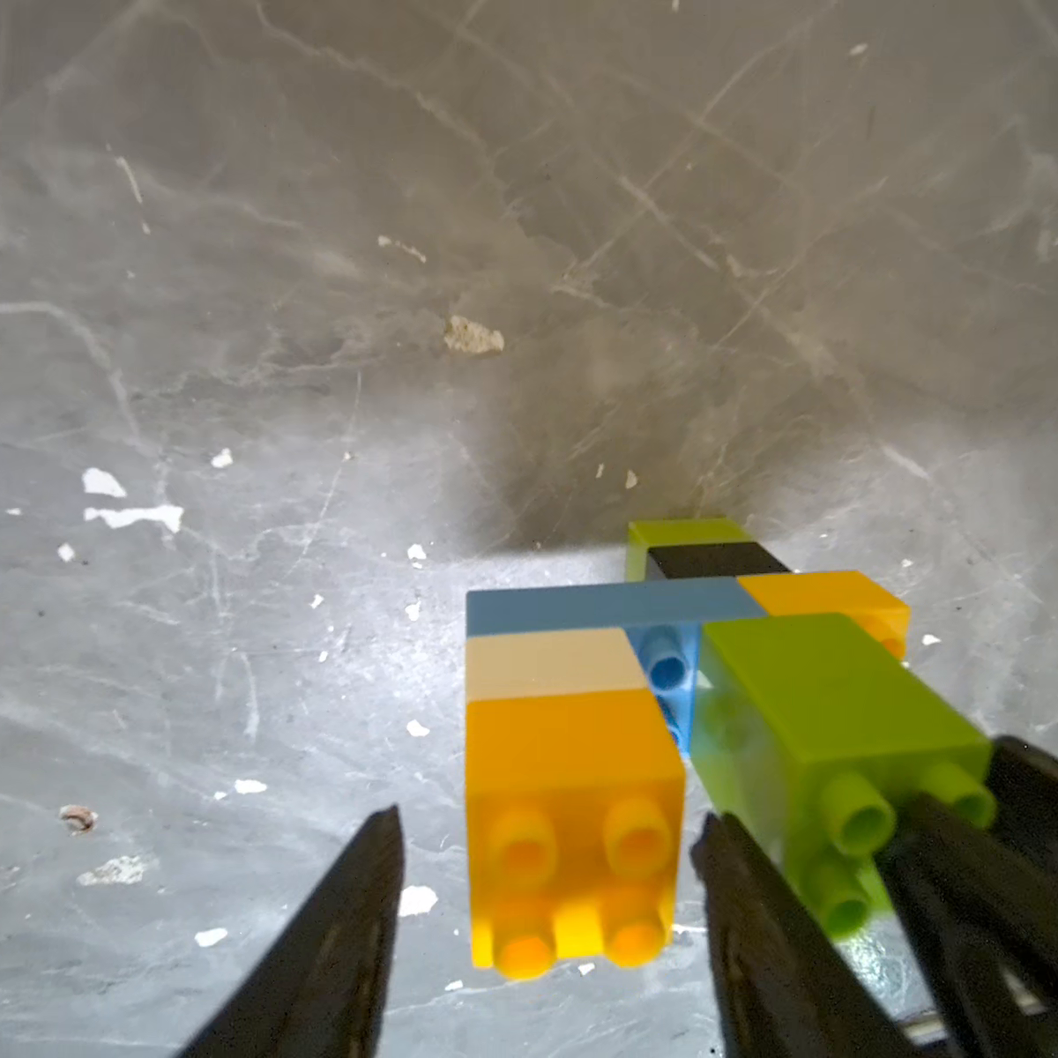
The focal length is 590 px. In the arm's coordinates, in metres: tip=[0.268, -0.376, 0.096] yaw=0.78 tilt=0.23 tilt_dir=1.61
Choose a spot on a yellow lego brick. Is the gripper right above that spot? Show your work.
Yellow lego brick: at (576, 773)
Where the gripper would land: (542, 851)
Error right in the image ≈ 0.004 m
Error up in the image ≈ 0.017 m
Image right, in the arm's axes = (cos(yaw), sin(yaw)) = (cos(0.78), sin(0.78)) = (0.711, 0.703)
Image up, in the arm's axes = (-sin(yaw), cos(yaw)) = (-0.703, 0.711)
Move = error right * image right + error up * image up = 0.004 * (0.711, 0.703) + 0.017 * (-0.703, 0.711) = (-0.009, 0.015) m
Target = tip + move = (0.268, -0.376) + (-0.009, 0.015) = (0.259, -0.361) m
Distance to move = sqrt((-0.009)^2 + 0.015^2) = 0.017 m
Lined up (within 0.02 m)? 0.017 < 0.02, so yes
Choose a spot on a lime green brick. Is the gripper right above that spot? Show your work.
Lime green brick: at (681, 531)
Where the gripper would land: (542, 851)
Error right in the image ≈ 0.052 m
Error up in the image ≈ 0.023 m
Image right, in the arm's axes = (cos(yaw), sin(yaw)) = (cos(0.78), sin(0.78)) = (0.711, 0.703)
Image up, in the arm's axes = (-sin(yaw), cos(yaw)) = (-0.703, 0.711)
Move = error right * image right + error up * image up = 0.052 * (0.711, 0.703) + 0.023 * (-0.703, 0.711) = (0.021, 0.053) m
Target = tip + move = (0.268, -0.376) + (0.021, 0.053) = (0.289, -0.323) m
Distance to move = sqrt(0.021^2 + 0.053^2) = 0.057 m
Lined up (within 0.02 m)? 0.057 >= 0.02, so no
